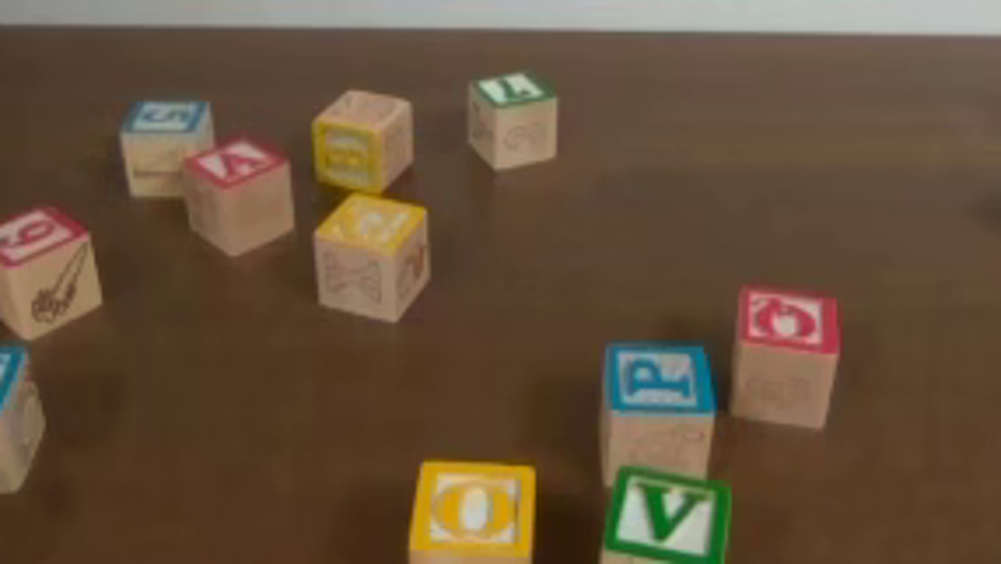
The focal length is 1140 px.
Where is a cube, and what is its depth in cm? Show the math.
Pixel: (477, 499)
Edge pixels: (411, 548), (530, 548)
Span in pixels = 530 - 411 = 119 px
Actual span: about 2.9 cm
Distance = focal length * actual span / span in pixels = 1140 * 2.9 / 119 = 27.8 cm
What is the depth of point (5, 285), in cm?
37.7
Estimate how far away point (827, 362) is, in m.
0.344
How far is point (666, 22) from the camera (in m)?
0.630
